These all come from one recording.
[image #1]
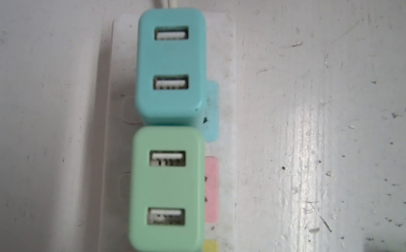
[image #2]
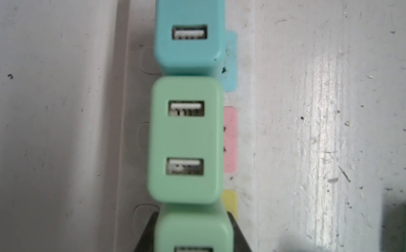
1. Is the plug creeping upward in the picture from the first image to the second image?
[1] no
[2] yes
[2]
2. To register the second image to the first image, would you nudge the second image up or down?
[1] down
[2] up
[1]
